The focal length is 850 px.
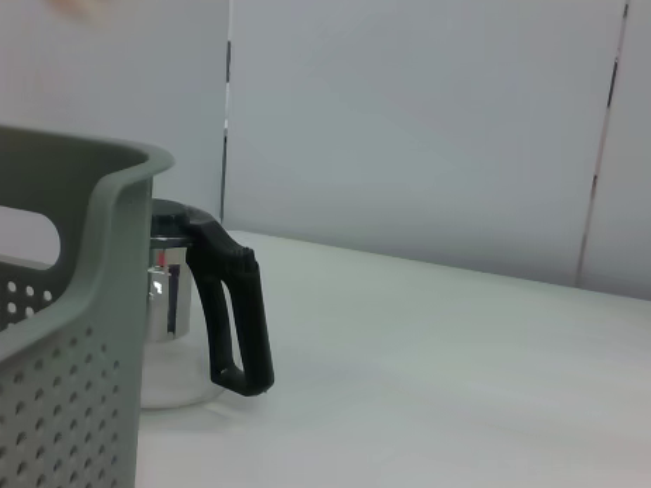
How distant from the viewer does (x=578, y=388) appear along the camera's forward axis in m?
0.634

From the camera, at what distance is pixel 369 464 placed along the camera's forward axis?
1.645 feet

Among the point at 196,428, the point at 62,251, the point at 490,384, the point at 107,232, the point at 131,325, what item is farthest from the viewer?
the point at 490,384

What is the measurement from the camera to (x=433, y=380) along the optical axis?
62.4cm

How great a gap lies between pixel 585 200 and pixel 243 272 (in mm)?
469

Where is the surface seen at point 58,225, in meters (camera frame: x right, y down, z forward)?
(-0.118, -0.008, 0.376)

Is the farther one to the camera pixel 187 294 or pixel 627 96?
pixel 627 96

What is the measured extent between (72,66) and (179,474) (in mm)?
349

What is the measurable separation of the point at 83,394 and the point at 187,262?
0.768 feet

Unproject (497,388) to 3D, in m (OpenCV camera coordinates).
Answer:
(0.122, 0.104, 0.621)

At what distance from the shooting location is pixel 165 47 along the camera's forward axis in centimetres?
79.0

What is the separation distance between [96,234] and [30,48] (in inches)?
15.46

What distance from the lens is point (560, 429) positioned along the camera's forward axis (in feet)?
1.868

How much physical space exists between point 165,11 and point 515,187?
382 millimetres

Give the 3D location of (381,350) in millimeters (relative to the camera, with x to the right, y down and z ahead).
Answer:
(44, 83, 666)

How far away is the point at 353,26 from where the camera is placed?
34.16 inches

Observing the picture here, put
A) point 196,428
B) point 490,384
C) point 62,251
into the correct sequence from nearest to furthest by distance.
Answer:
point 62,251 → point 196,428 → point 490,384

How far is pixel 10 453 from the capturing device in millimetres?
256

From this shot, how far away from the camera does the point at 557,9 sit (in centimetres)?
82.0

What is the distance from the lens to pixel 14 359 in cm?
24.6

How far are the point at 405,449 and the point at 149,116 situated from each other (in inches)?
16.27

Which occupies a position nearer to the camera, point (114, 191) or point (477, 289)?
point (114, 191)

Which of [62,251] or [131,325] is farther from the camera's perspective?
[62,251]
